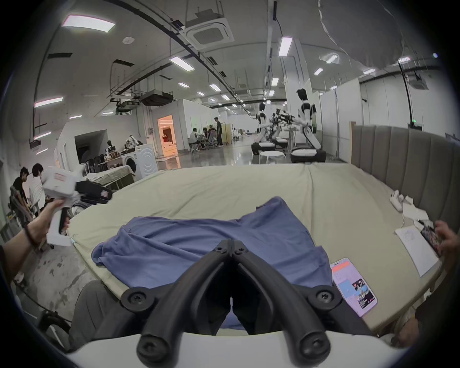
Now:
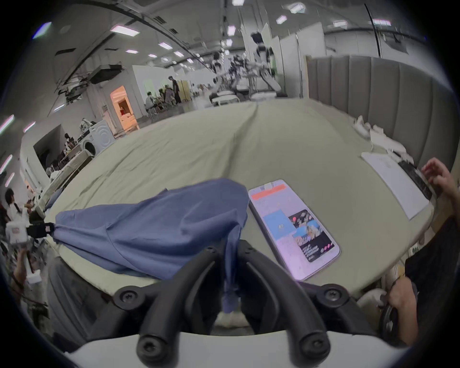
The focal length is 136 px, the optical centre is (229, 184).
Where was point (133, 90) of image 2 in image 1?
[179, 122]
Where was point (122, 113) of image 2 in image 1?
[164, 140]
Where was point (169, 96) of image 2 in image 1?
[212, 136]
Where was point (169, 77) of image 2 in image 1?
[215, 118]
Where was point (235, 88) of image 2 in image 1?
[275, 140]
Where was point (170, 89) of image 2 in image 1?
[214, 130]
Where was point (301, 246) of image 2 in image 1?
[359, 301]
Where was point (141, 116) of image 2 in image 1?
[183, 148]
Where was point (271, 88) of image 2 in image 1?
[311, 145]
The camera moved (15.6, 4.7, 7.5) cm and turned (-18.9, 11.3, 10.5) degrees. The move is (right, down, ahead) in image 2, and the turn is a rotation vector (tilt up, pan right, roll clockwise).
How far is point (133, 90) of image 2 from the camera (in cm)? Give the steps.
In image 1: (179, 122)
Lens distortion: too large to triangulate
Estimated depth ≈ 466.8 cm
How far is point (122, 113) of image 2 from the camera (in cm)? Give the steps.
In image 1: (164, 140)
Lens distortion: too large to triangulate
Estimated depth ≈ 530.1 cm
